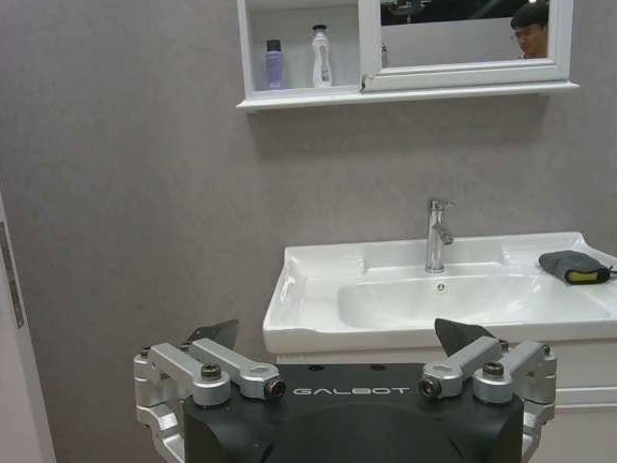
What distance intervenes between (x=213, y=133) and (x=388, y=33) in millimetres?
505

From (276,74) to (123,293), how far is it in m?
0.757

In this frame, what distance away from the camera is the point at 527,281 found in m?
1.028

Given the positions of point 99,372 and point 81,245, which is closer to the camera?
point 81,245

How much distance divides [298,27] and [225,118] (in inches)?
11.65

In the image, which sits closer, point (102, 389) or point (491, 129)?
point (491, 129)

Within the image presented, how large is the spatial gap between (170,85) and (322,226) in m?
0.548

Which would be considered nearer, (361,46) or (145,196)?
(361,46)

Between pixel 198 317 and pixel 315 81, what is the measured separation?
73.7cm

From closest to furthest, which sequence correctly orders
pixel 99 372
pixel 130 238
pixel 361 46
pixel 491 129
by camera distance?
pixel 361 46 → pixel 491 129 → pixel 130 238 → pixel 99 372

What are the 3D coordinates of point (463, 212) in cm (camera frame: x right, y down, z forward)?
(42.3, -5.2, 114.8)

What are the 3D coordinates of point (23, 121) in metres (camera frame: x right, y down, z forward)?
(-0.770, -0.297, 1.143)

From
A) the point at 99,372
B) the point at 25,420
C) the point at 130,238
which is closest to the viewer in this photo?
the point at 25,420

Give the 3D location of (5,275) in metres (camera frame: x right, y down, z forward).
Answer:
(-0.457, 0.067, 0.641)

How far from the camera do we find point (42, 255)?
1224mm

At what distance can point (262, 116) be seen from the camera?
3.653 feet

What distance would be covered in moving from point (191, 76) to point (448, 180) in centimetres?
73.2

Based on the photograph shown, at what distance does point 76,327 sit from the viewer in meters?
1.270

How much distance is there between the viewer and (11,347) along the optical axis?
0.655 m

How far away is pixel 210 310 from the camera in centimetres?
123.8

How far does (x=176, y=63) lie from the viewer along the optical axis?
3.591ft

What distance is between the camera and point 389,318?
3.428 ft

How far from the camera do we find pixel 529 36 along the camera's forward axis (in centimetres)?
97.8
